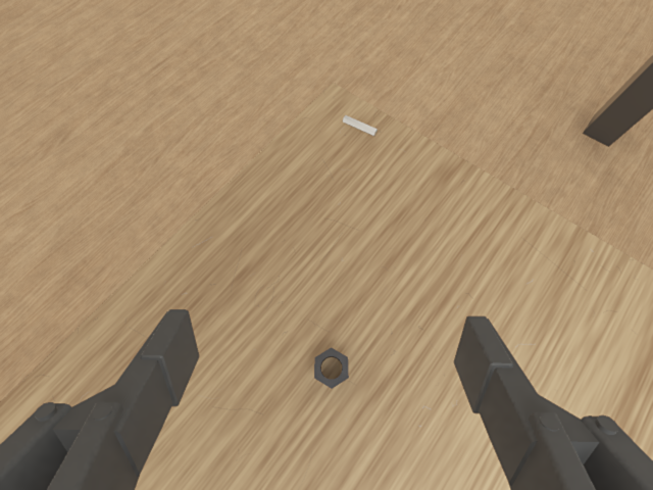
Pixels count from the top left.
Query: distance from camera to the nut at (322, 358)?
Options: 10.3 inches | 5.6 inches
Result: 10.3 inches
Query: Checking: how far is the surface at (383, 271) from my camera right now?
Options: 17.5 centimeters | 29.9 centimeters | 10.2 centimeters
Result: 29.9 centimeters
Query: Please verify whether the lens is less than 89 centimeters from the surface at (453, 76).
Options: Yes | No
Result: No
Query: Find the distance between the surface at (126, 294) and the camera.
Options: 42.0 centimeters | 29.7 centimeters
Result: 29.7 centimeters
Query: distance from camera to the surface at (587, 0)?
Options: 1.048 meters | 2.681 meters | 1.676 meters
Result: 1.676 meters
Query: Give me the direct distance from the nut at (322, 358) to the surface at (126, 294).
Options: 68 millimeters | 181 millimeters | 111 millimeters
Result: 181 millimeters
